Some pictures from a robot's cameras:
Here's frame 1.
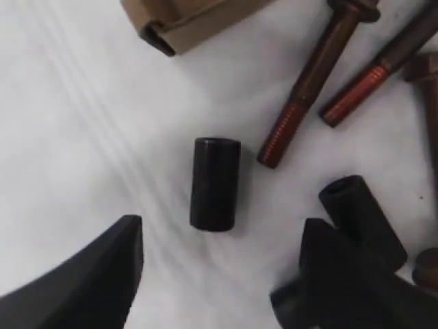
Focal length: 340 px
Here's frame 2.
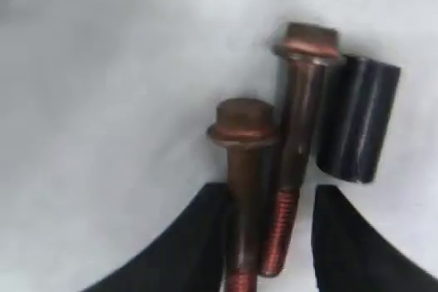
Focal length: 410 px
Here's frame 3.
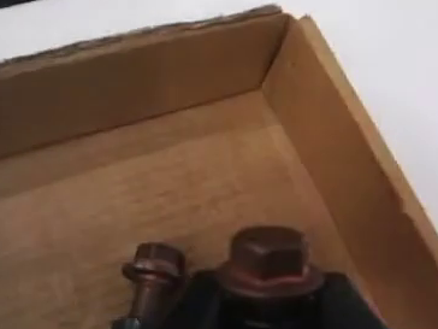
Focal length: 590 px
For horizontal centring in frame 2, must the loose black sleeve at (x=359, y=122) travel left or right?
Left

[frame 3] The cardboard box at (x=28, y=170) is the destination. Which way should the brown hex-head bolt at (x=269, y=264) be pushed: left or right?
Left

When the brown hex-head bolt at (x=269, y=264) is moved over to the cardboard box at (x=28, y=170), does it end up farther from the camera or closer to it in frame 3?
Farther

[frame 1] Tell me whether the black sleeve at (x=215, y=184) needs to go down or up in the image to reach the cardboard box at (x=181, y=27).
Up

